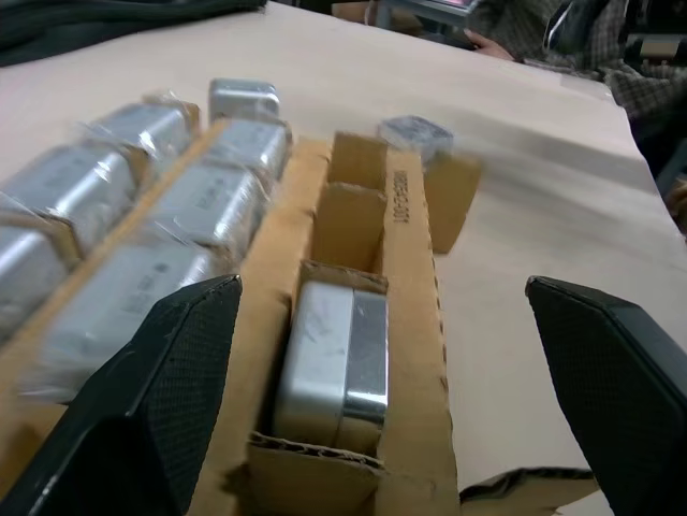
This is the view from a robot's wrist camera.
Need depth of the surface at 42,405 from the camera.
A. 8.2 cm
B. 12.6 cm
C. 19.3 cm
A

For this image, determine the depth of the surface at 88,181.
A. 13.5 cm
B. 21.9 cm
A

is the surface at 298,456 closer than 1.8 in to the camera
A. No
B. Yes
A

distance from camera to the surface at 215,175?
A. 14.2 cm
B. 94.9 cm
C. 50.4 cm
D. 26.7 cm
A

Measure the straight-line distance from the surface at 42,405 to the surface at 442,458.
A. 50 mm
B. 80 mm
B

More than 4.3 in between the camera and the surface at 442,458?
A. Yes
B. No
B

